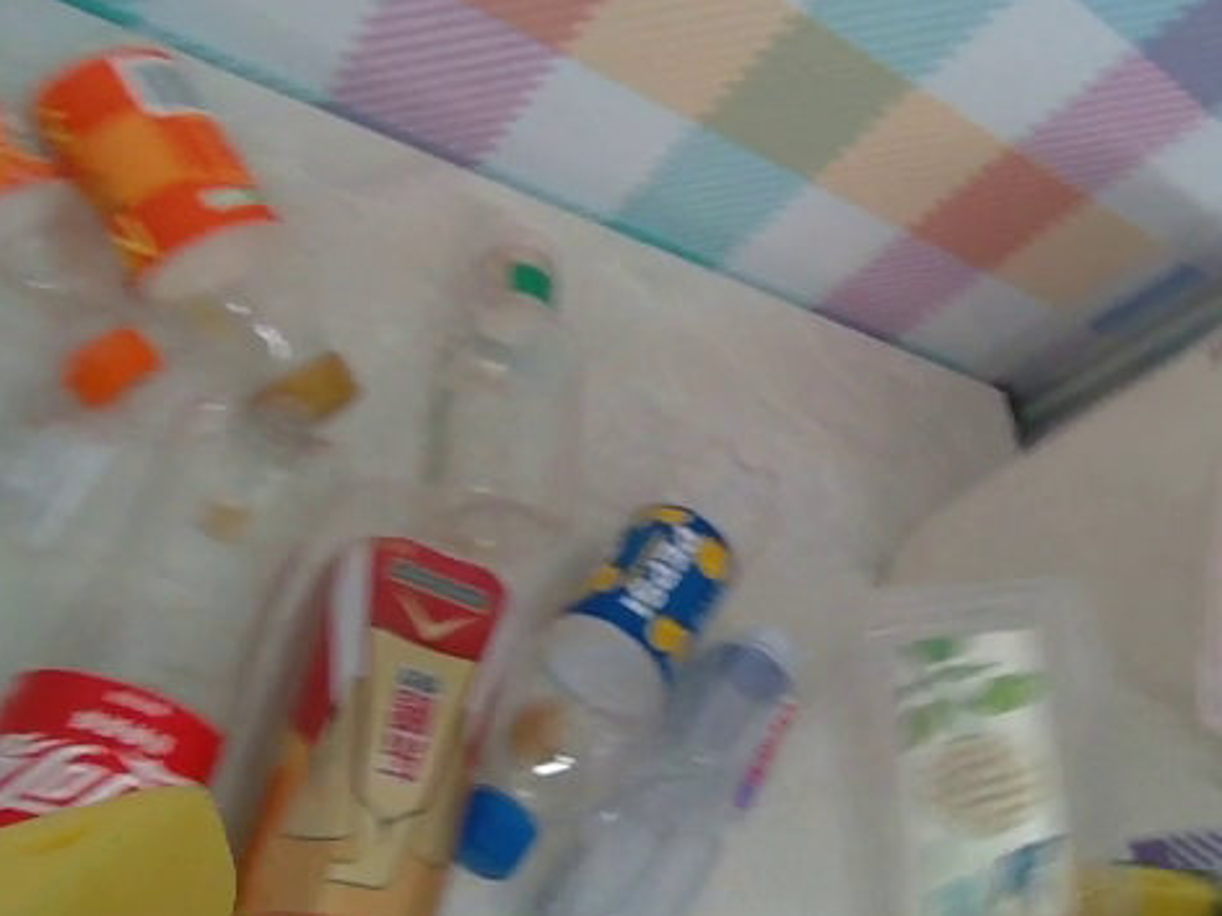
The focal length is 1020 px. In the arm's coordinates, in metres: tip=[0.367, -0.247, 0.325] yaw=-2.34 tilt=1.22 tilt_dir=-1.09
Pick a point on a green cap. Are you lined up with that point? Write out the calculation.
Green cap: at (533, 281)
Going straight down, the gripper lands: below the picture
Error right in the picture ≈ 0.084 m
Error up in the picture ≈ 0.323 m
Picture right, in the arm's axes = (cos(yaw), sin(yaw)) = (cos(-2.34), sin(-2.34)) = (-0.696, -0.718)
Picture up, in the arm's axes = (-sin(yaw), cos(yaw)) = (0.718, -0.696)
Move = error right · picture right + error up · picture up = 0.084 · (-0.696, -0.718) + 0.323 · (0.718, -0.696) = (0.173, -0.285) m
Goal = tip + move = (0.367, -0.247) + (0.173, -0.285) = (0.540, -0.532) m
Length of the move = √(0.173² + (-0.285)²) = 0.333 m
Lined up (within 0.02 m)? 0.333 ≥ 0.02, so no
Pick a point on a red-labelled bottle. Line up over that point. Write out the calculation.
Red-labelled bottle: at (71, 753)
Going straight down, the gripper lands: below the picture
Error right in the picture ≈ -0.026 m
Error up in the picture ≈ 0.072 m
Picture right, in the arm's axes = (cos(yaw), sin(yaw)) = (cos(-2.34), sin(-2.34)) = (-0.696, -0.718)
Picture up, in the arm's axes = (-sin(yaw), cos(yaw)) = (0.718, -0.696)
Move = error right · picture right + error up · picture up = -0.026 · (-0.696, -0.718) + 0.072 · (0.718, -0.696) = (0.070, -0.031) m
Goal = tip + move = (0.367, -0.247) + (0.070, -0.031) = (0.437, -0.278) m
Length of the move = √(0.070² + (-0.031)²) = 0.077 m
Already lined up (within 0.02 m)? 0.077 ≥ 0.02, so no
